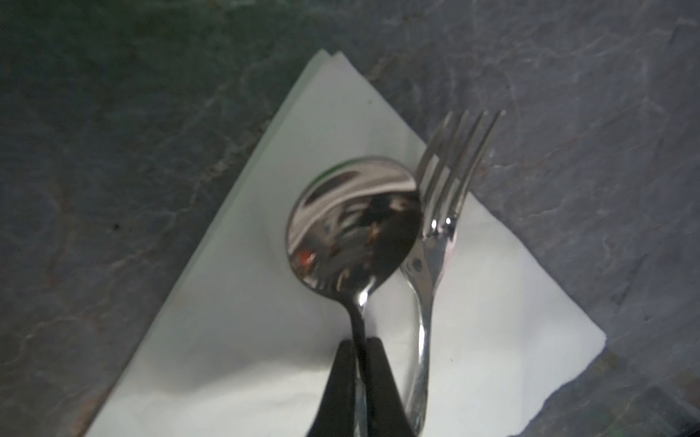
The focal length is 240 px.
3D dist the surface at (x=140, y=398) to the surface at (x=460, y=202) (cm) = 12.6
the surface at (x=469, y=42) range from camera (cm) = 6.8
the surface at (x=140, y=398) depth from viewpoint (cm) = 8.4
